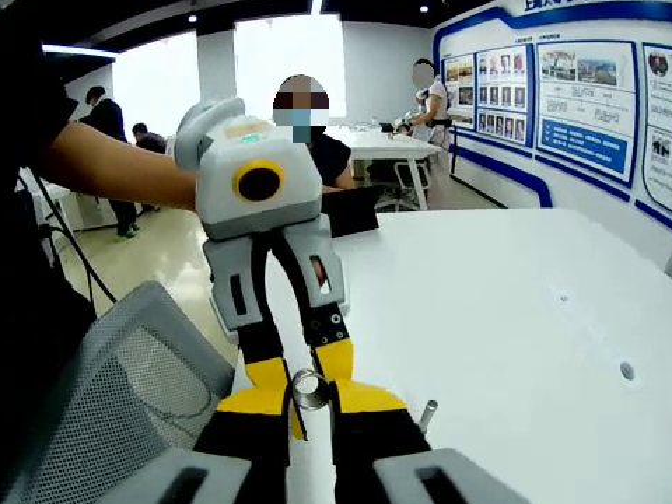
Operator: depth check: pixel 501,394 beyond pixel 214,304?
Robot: Yes.
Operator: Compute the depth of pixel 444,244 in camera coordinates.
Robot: Around 0.674 m.
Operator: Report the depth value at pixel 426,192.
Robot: Around 2.562 m.
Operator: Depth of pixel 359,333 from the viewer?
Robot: Around 0.423 m.
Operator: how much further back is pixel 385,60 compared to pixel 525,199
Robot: Around 1.316 m.
